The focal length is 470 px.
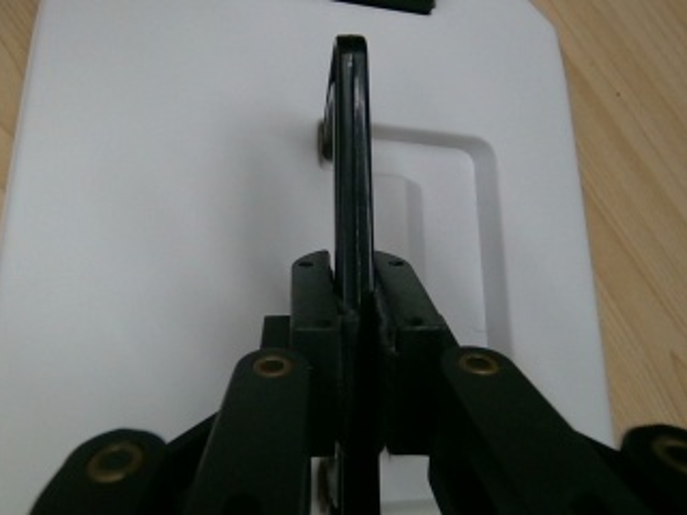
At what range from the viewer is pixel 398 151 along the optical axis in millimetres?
152

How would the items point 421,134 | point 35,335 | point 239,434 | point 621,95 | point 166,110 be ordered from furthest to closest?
point 621,95, point 421,134, point 166,110, point 35,335, point 239,434

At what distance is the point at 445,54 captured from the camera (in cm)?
16.0

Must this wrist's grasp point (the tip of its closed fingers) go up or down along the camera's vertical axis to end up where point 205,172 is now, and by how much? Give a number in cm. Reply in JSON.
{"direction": "up", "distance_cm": 3.0}

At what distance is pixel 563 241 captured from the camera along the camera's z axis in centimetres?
15.9

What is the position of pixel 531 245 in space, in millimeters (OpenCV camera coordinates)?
(60, -4, 154)

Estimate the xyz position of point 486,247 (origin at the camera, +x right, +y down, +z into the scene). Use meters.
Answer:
(0.046, -0.003, 0.154)

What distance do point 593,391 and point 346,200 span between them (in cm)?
11.0

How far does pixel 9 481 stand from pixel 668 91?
28.8 cm

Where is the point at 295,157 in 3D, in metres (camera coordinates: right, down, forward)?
(-0.014, -0.029, 0.137)

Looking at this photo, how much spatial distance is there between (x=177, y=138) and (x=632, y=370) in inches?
7.24

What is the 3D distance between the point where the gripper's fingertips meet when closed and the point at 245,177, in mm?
45

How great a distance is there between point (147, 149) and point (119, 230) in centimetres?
2.4

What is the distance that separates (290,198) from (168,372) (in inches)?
2.27

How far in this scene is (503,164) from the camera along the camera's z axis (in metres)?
0.158

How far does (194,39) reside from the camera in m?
0.136

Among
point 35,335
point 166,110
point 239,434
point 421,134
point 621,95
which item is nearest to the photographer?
point 239,434

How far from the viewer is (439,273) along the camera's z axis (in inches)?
5.83

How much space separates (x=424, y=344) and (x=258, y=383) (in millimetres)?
27

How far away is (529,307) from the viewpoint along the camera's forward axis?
14.9cm

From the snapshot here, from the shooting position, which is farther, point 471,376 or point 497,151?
point 497,151

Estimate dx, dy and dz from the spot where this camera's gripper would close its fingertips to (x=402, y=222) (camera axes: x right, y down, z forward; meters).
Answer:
(0.018, -0.017, 0.034)

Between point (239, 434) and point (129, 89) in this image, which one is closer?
point (239, 434)

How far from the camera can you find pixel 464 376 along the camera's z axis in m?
0.069

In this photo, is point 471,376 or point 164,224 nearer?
point 471,376

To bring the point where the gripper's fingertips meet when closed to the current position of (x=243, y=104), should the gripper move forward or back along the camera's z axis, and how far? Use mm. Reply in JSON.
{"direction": "forward", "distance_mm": 24}

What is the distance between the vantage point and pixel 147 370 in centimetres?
11.4
